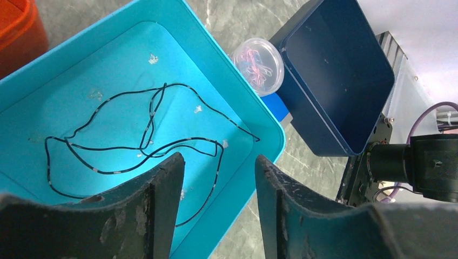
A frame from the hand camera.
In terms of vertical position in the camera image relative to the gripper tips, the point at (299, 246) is further down.
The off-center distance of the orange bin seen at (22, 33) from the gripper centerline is 12.2cm left.
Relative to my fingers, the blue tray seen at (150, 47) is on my left.
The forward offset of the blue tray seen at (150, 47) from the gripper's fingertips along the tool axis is 12.8cm.
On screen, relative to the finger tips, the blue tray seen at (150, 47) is higher.
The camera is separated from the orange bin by 14.4cm.
